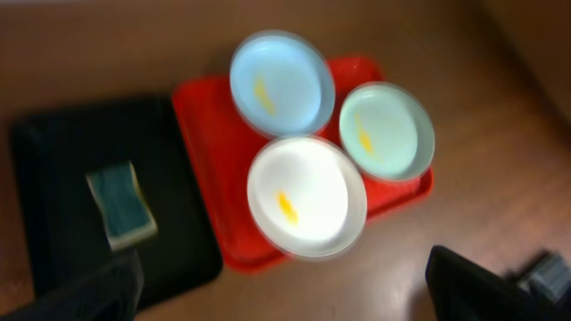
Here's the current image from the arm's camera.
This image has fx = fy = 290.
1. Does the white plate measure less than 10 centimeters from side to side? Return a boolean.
False
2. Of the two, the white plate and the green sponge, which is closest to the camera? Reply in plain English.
The green sponge.
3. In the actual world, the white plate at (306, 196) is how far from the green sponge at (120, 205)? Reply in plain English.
They're about 25.4 centimeters apart.
